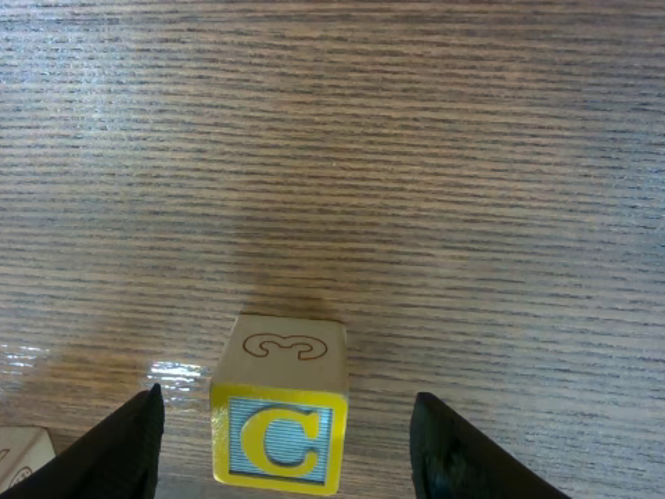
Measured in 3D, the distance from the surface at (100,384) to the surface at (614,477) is 15.5 centimetres.
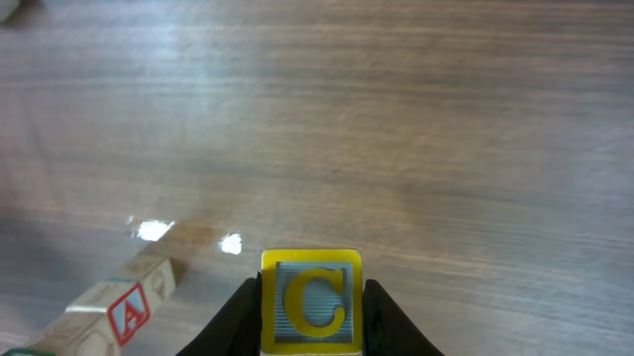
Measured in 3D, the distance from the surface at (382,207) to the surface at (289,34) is 11.3 centimetres.
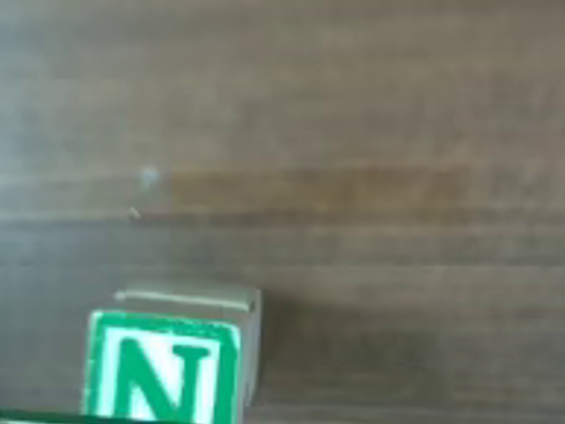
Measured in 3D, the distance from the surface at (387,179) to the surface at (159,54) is 7.3 centimetres.
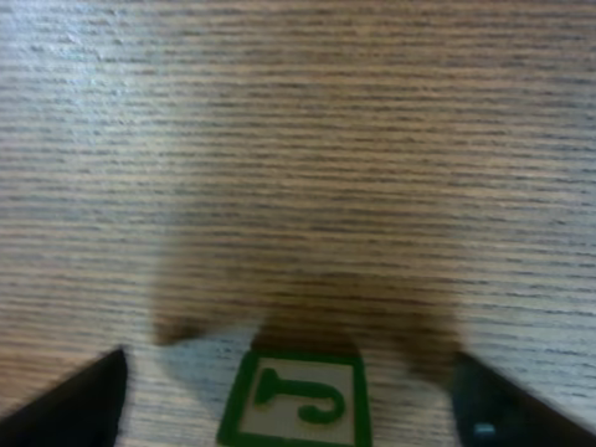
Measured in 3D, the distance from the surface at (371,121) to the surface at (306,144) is 1.4 centimetres.
